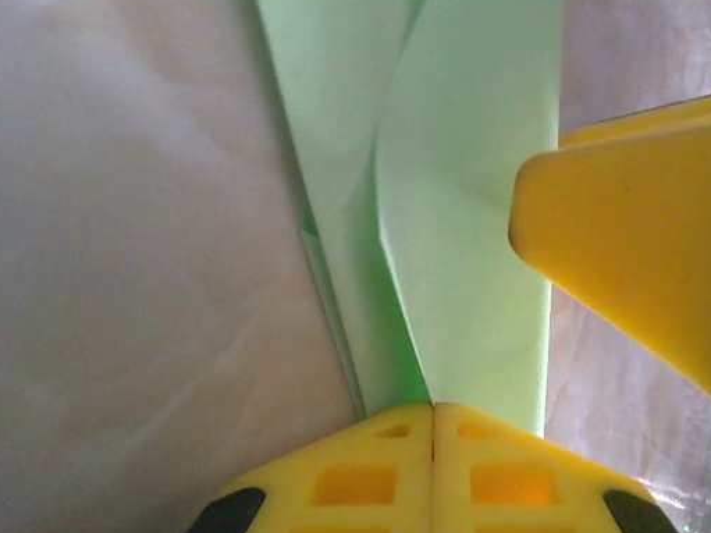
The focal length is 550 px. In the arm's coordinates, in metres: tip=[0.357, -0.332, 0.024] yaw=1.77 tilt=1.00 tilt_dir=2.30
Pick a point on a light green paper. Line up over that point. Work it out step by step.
Light green paper: at (411, 6)
Where the gripper would land: (394, 421)
Gap right in the image: about -0.002 m
Gap up in the image: about 0.073 m
Image right, in the arm's axes = (cos(yaw), sin(yaw)) = (cos(1.77), sin(1.77)) = (-0.198, 0.980)
Image up, in the arm's axes = (-sin(yaw), cos(yaw)) = (-0.980, -0.198)
Move = gap right * image right + gap up * image up = -0.002 * (-0.198, 0.980) + 0.073 * (-0.980, -0.198) = (-0.071, -0.016) m
New position = tip + move = (0.357, -0.332) + (-0.071, -0.016) = (0.286, -0.348) m
Length of the move = sqrt((-0.071)^2 + (-0.016)^2) = 0.073 m
Already lined up (within 0.02 m)? 0.073 >= 0.02, so no
